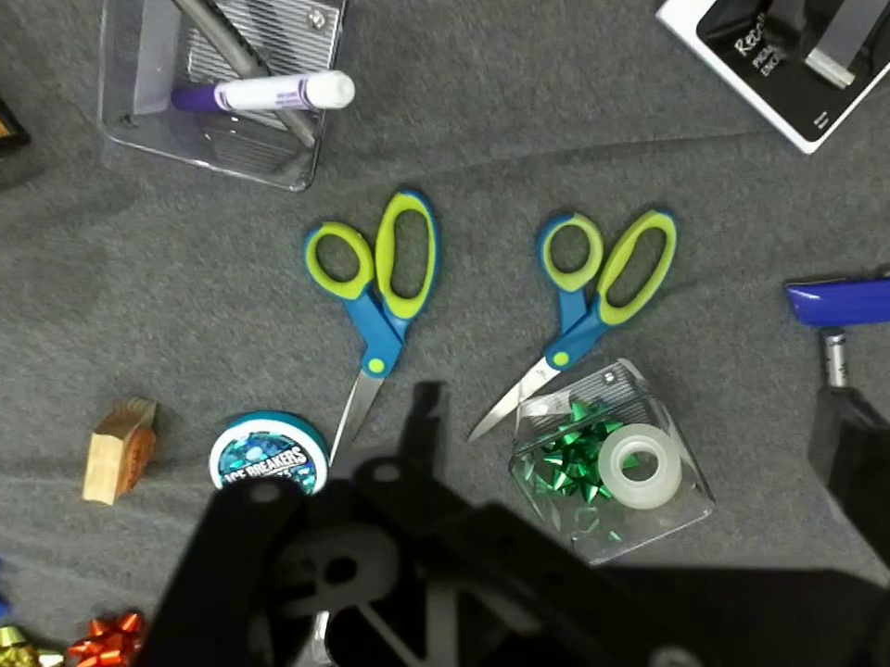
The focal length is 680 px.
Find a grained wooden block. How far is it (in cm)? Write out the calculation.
Location: (122, 436)
Opposite edges: (113, 503), (129, 400)
Size in pixels = √((129 − 113)² + (503 − 400)²) = 104 px
True size ≈ 6.4 cm
Depth = focal length × true size / size in pixels = 680 × 6.4 / 104 = 41.8 cm
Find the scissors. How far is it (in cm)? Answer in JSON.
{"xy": [591, 318], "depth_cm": 44.1}
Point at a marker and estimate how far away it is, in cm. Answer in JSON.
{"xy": [315, 91], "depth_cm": 29.3}
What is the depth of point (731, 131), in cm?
40.5
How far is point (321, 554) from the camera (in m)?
0.110
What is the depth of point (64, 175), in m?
0.391
